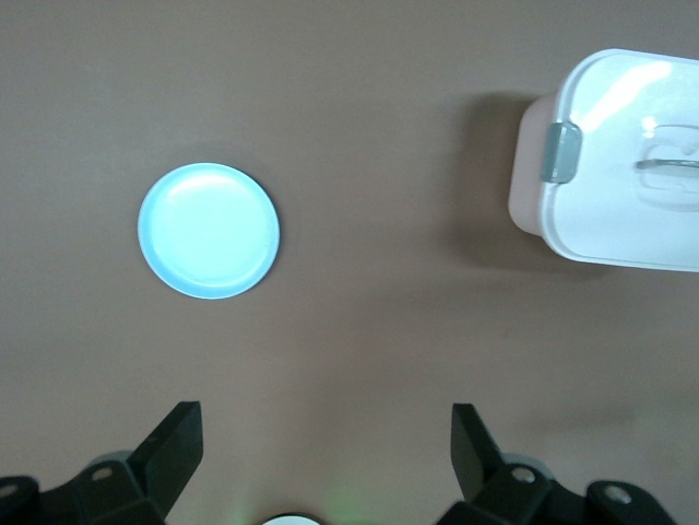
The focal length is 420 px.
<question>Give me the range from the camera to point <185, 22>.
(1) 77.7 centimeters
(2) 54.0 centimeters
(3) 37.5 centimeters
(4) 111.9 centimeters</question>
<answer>2</answer>
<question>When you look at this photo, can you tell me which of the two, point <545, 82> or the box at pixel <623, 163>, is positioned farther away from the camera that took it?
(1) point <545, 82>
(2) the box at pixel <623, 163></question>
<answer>1</answer>
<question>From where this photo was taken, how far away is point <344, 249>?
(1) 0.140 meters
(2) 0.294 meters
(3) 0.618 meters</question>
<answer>3</answer>
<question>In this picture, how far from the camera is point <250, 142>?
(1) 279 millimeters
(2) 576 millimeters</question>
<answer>2</answer>
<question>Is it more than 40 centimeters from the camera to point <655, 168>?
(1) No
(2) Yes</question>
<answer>2</answer>
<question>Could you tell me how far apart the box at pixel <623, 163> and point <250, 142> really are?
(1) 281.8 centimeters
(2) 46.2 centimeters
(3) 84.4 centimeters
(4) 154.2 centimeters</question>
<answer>2</answer>
